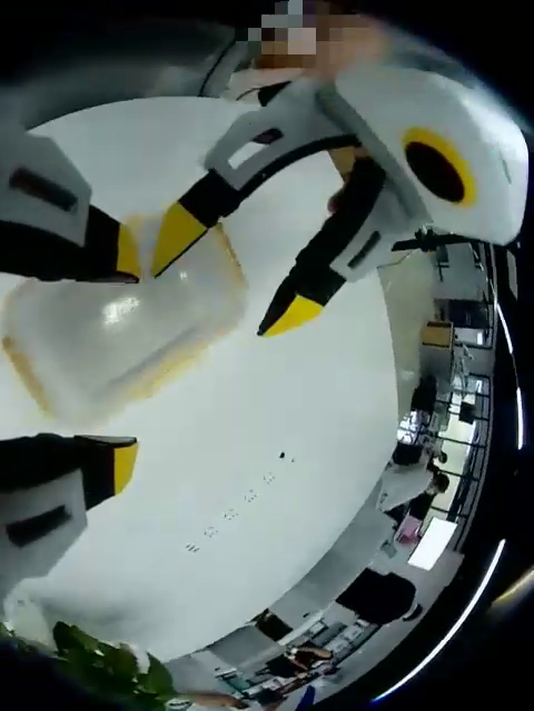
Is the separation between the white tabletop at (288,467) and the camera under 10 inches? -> no
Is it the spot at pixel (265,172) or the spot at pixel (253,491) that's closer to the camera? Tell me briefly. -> The spot at pixel (265,172) sits closer.
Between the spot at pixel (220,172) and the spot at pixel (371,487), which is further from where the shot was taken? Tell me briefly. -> The spot at pixel (371,487), I'd say.
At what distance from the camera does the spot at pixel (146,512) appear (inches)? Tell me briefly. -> I'd estimate 8.5 inches.
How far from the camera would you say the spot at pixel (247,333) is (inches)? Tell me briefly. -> Depth: 11.3 inches.
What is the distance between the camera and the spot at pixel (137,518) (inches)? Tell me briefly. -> It's roughly 8.2 inches from the lens.
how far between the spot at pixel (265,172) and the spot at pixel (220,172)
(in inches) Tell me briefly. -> They're about 0.8 inches apart.
